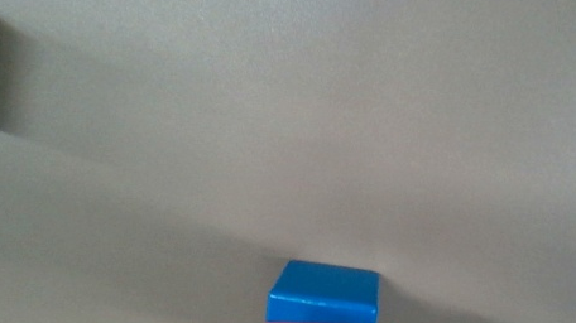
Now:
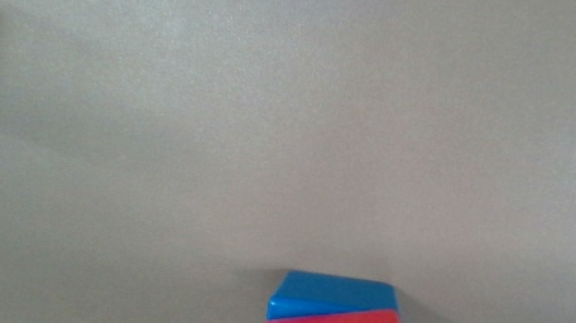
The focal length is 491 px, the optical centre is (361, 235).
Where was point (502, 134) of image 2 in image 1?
[475, 138]
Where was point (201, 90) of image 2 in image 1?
[209, 103]
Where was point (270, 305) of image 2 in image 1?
[270, 298]
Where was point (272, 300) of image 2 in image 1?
[271, 293]
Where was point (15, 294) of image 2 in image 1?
[60, 280]
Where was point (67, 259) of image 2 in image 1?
[101, 250]
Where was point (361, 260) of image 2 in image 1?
[353, 250]
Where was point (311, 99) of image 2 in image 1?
[305, 109]
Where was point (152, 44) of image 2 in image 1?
[164, 64]
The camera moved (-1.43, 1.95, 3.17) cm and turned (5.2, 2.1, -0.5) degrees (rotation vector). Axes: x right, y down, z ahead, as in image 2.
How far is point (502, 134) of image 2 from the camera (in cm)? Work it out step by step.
Match in image 1: (475, 138)
Lens distortion: small
Without the rotation = (475, 138) rotated by (-5.2, -2.1, 0.5) degrees = (455, 185)
Disparity in y = 185 − 134 = 51 px
Pixels from centre = 185 − 235 = -50 px
Depth = (focal length × move down − pixels from centre × move ahead) / disparity = (491 × 1.95 − (-50) × 3.17) / 51 = (957.45 − (-158.5)) / 51 = 1115.95 / 51 = 21.9 cm
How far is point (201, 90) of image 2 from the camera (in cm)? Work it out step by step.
Match in image 1: (209, 103)
Lens distortion: small
Without the rotation = (209, 103) rotated by (-5.2, -2.1, 0.5) degrees = (193, 147)
Disparity in y = 147 − 90 = 57 px
Pixels from centre = 147 − 235 = -88 px
Depth = (focal length × move down − pixels from centre × move ahead) / disparity = (491 × 1.95 − (-88) × 3.17) / 57 = (957.45 − (-278.96)) / 57 = 1236.41 / 57 = 21.7 cm
